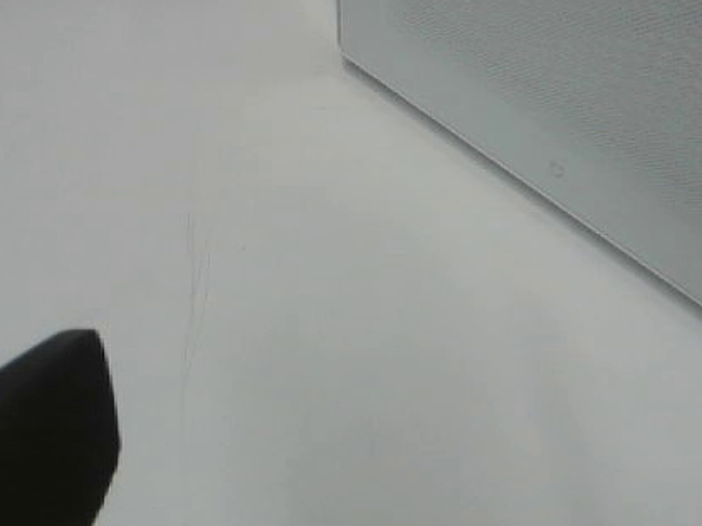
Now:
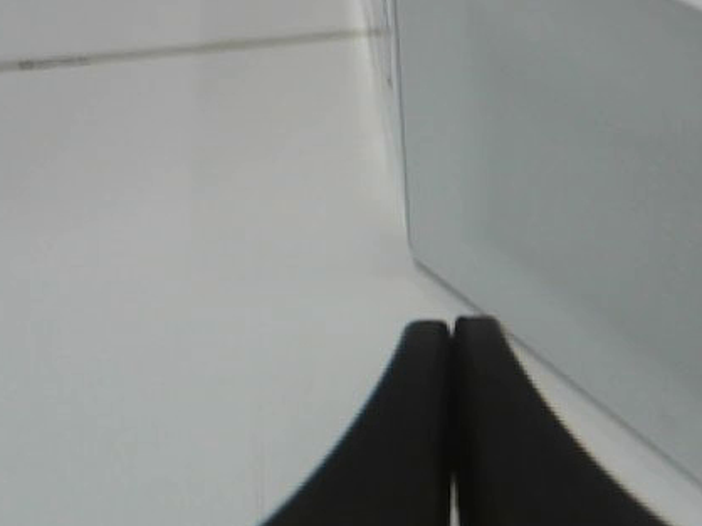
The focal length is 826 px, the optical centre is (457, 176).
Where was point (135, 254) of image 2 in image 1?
[79, 46]
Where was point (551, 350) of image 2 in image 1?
[459, 125]
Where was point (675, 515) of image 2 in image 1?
[555, 252]
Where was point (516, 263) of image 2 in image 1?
[430, 35]
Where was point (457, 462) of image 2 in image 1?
on the gripper
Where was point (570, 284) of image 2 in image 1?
[474, 45]
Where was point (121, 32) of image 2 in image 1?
out of view
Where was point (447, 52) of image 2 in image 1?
out of view
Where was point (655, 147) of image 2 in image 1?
out of view
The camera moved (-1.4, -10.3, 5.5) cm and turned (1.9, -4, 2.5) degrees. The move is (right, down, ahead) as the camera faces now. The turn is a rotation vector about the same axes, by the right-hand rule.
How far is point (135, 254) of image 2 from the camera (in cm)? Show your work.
Match in image 1: (79, 46)
Lens distortion: small
Without the rotation = (79, 46) rotated by (-1.9, 4, -2.5) degrees = (144, 92)
Parallax in y = 92 - 254 = -162 px
Pixels from centre = 92 - 176 = -84 px
Depth = (focal length * move down - pixels from centre * move ahead) / parallax = (826 * (-10.3) - (-84) * 5.5) / (-162) = (-8507.8 - (-462)) / (-162) = -8045.8 / (-162) = 49.7 cm
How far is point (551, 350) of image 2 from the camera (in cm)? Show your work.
Match in image 1: (459, 125)
Lens distortion: small
Without the rotation = (459, 125) rotated by (-1.9, 4, -2.5) degrees = (515, 151)
Parallax in y = 151 - 350 = -199 px
Pixels from centre = 151 - 176 = -25 px
Depth = (focal length * move down - pixels from centre * move ahead) / parallax = (826 * (-10.3) - (-25) * 5.5) / (-199) = (-8507.8 - (-137.5)) / (-199) = -8370.3 / (-199) = 42.1 cm
